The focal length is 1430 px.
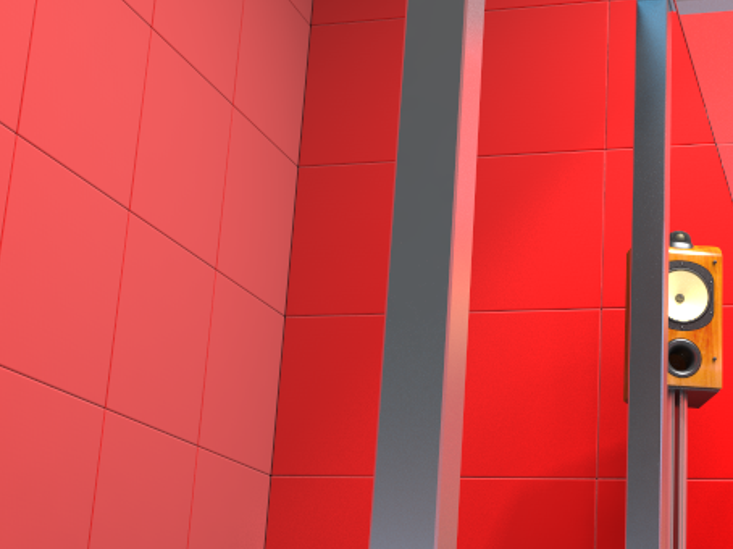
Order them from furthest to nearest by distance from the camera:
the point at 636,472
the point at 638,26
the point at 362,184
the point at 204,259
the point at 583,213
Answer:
the point at 362,184
the point at 583,213
the point at 204,259
the point at 638,26
the point at 636,472

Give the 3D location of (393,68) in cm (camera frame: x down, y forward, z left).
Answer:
(-66, 463, -9)

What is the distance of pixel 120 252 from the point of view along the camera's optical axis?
355 cm

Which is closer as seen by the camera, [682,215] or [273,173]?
[682,215]

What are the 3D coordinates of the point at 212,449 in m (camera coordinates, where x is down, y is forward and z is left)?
(0.48, 3.99, 0.42)

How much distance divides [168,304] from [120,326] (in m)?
0.26

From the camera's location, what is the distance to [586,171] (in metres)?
4.30

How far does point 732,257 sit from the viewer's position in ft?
13.4

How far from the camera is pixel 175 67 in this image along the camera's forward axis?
3.86 m

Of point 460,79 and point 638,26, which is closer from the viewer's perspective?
point 460,79

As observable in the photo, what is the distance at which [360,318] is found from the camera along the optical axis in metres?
4.41

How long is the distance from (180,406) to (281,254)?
0.82 meters

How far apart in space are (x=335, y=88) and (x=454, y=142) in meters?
4.19

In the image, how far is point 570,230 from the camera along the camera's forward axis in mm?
4263

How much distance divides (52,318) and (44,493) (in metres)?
0.39

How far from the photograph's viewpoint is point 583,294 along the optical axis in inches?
165

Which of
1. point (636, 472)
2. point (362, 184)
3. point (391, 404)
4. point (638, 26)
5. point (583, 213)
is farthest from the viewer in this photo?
point (362, 184)

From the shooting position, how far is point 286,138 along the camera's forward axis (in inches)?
179

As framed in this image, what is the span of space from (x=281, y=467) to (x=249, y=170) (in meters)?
0.90

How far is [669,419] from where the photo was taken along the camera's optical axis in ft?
11.4

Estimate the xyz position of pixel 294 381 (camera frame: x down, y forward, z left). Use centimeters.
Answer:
(33, 442, 22)

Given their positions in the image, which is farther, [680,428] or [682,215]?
[682,215]

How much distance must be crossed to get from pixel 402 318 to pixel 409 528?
0.08 metres
